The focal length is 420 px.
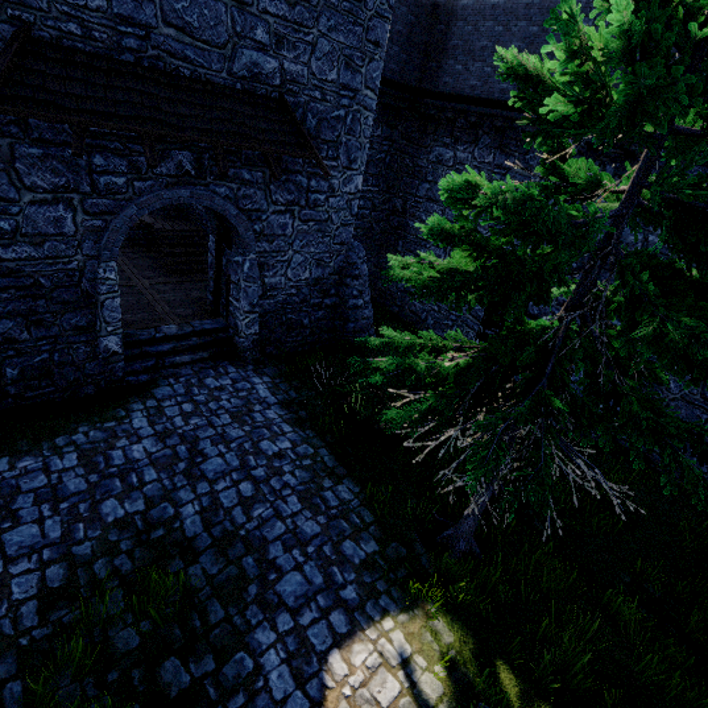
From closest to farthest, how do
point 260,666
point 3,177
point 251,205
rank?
point 260,666 → point 3,177 → point 251,205

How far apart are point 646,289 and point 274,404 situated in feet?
26.7

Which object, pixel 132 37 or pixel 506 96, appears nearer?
pixel 132 37

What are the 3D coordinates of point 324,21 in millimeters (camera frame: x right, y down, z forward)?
(-621, -7275, 9030)

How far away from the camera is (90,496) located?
23.6 feet

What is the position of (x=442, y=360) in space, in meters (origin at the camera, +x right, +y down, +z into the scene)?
(1.12, 0.07, 5.25)

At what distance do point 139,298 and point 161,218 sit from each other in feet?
17.2

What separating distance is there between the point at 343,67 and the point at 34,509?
420 inches

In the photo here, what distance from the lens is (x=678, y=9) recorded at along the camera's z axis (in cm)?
376

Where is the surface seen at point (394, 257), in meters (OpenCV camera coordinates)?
(0.55, -1.29, 5.54)

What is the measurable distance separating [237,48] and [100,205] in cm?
409

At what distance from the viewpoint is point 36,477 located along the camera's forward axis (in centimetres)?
723

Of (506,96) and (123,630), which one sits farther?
(506,96)

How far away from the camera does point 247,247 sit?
10482 millimetres

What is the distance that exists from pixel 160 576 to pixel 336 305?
8.61 metres

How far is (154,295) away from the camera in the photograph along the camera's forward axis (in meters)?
12.8

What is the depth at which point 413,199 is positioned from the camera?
15.9 m

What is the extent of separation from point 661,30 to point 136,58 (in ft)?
26.7

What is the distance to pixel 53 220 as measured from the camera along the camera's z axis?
7.95 metres

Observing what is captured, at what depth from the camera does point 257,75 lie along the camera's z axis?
877cm

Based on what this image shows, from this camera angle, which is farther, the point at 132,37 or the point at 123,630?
the point at 132,37

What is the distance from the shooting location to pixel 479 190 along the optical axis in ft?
13.3

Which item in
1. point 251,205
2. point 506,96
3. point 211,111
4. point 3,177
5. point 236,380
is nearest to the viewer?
point 3,177
